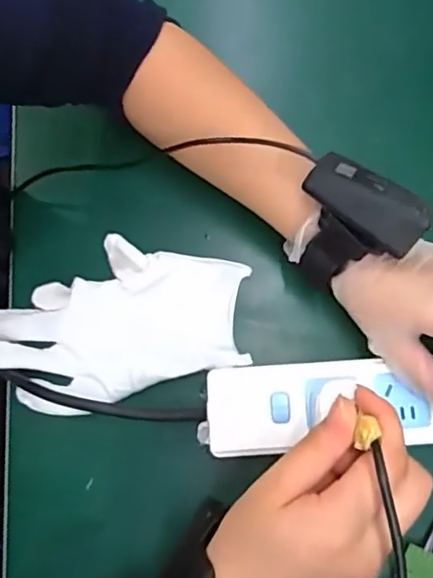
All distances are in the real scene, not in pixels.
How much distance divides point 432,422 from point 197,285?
0.177m

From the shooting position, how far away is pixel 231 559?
0.934 feet

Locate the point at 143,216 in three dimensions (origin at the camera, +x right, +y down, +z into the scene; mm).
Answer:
(-54, -54, 421)

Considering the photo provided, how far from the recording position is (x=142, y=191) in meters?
0.430

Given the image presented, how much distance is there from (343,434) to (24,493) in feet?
0.722

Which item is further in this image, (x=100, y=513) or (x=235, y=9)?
(x=235, y=9)

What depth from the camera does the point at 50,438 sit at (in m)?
0.385

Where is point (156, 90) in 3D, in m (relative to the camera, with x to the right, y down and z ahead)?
(-0.037, -0.123, 0.349)

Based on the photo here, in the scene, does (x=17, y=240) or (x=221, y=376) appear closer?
(x=221, y=376)

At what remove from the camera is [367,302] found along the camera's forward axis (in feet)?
1.094

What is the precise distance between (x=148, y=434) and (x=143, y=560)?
0.076 metres

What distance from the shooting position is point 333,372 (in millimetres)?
355

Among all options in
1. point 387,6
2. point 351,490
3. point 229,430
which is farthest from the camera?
point 387,6

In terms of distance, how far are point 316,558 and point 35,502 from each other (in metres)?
0.197

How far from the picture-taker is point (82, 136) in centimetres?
44.7

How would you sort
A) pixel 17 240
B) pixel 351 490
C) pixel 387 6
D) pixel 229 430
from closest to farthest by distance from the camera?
pixel 351 490, pixel 229 430, pixel 17 240, pixel 387 6

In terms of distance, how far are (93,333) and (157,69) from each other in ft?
0.588

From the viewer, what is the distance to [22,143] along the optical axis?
436 mm

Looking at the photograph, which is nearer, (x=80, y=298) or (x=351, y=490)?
(x=351, y=490)

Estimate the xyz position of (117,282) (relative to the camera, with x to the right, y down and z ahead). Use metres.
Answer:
(-0.069, -0.005, 0.401)

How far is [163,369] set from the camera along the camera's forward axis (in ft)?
1.254

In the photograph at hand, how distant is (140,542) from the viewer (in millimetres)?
368

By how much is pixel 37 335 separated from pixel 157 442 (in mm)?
109
